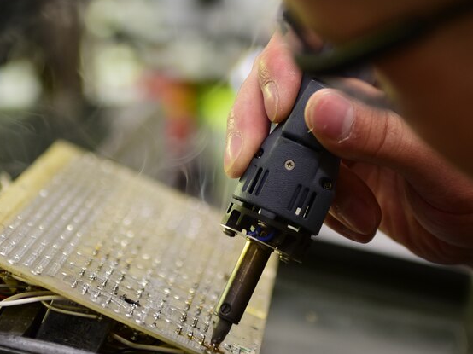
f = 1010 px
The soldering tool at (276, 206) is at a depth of 40 cm.
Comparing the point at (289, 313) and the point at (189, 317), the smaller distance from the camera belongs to the point at (189, 317).
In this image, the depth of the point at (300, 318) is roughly 52 cm.
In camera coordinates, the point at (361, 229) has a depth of 49 cm.
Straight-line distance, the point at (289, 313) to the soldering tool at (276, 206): 14 cm.
